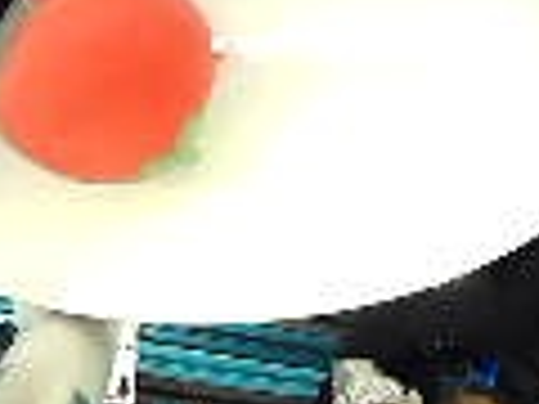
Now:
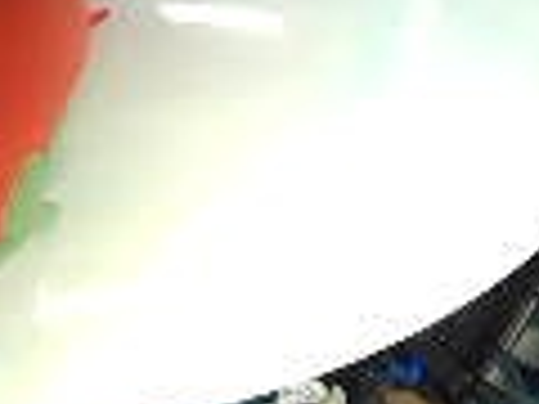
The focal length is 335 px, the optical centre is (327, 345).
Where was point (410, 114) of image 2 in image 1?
[414, 105]
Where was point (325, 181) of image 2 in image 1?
[360, 151]
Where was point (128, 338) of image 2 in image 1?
[234, 250]
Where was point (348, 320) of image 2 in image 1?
[388, 256]
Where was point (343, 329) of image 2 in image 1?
[385, 264]
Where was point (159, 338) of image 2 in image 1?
[254, 252]
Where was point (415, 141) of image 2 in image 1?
[421, 123]
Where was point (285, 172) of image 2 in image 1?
[333, 146]
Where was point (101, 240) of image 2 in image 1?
[224, 183]
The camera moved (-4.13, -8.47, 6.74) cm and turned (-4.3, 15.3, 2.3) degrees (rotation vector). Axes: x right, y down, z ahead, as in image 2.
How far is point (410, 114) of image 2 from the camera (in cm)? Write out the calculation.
Same point in image 1: (414, 105)
Lens distortion: too large to triangulate
Estimated depth ≈ 14.6 cm
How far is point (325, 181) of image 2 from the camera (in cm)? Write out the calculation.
Same point in image 1: (360, 151)
Lens distortion: too large to triangulate
Estimated depth ≈ 15.1 cm
